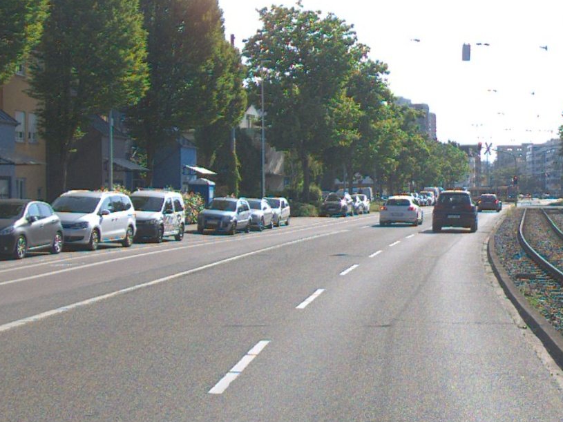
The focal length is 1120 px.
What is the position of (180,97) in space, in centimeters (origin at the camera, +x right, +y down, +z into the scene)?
(-513, -558, 5834)

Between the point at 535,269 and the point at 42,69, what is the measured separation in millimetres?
33416

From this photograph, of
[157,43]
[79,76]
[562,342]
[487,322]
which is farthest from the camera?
[157,43]

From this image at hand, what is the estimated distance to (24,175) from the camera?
49.0 meters

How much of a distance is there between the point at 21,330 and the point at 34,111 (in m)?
38.7

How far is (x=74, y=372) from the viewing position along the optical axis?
375 inches

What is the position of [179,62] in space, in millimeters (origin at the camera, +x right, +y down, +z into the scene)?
(-4838, -6819, 54569)

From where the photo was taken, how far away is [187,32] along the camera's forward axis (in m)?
54.6

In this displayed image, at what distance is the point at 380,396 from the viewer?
844 centimetres

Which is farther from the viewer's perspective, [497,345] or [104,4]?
[104,4]

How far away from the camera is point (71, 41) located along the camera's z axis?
43758 mm

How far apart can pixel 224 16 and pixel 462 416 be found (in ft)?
163

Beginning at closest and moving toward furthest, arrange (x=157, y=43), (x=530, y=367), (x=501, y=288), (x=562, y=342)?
(x=530, y=367), (x=562, y=342), (x=501, y=288), (x=157, y=43)

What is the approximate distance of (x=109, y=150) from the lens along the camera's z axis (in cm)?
4631

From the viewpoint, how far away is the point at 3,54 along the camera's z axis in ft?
115

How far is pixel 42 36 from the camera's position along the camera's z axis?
43312 mm

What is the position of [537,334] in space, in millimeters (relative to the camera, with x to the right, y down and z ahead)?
(2795, 1295, 12034)

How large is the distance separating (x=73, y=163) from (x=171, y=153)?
11322mm

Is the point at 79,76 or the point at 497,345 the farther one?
the point at 79,76

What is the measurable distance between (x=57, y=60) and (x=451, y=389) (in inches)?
1585

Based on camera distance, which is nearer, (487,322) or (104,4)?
(487,322)

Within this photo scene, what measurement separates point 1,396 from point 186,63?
153 feet

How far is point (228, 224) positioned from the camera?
50.5 metres
